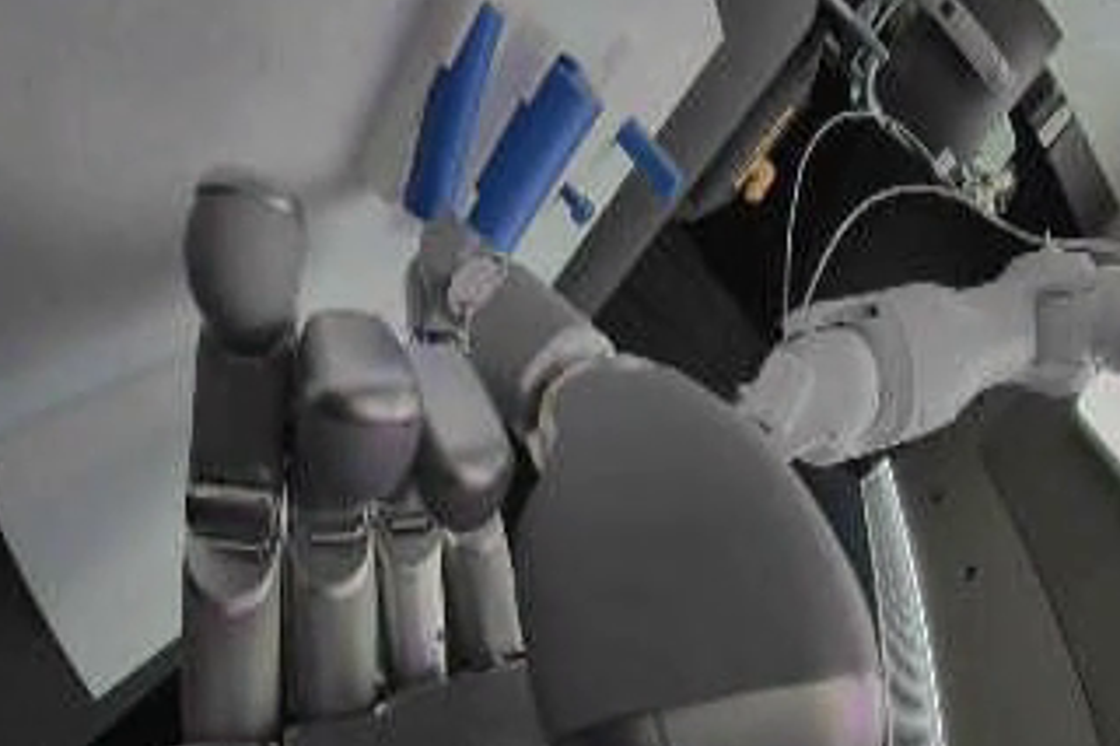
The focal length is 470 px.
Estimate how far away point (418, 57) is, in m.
0.12
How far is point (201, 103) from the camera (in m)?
0.08
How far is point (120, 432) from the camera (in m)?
0.11
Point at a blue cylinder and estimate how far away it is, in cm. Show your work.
Location: (551, 127)
Edges: (505, 136), (562, 171)
Size in the image = sqrt((562 - 505)^2 + (171 - 136)^2) = 67 px
Real size ≈ 2.2 cm
Depth = focal length * real size / size in the image = 470 * 2.2 / 67 = 15.4 cm
